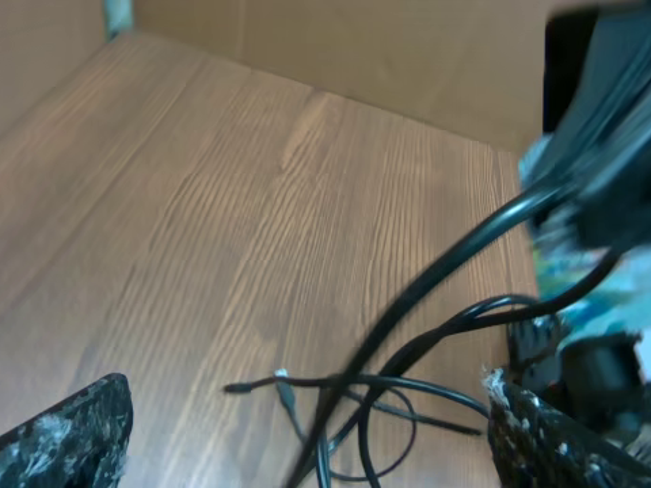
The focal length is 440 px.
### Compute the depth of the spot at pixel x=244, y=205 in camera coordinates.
62.4 centimeters

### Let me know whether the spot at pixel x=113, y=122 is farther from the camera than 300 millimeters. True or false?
true

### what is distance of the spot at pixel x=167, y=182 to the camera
61.6 centimeters

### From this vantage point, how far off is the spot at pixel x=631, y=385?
38.3 centimeters

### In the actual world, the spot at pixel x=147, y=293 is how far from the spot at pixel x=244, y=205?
18.7 centimeters

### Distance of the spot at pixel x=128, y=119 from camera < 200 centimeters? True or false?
true

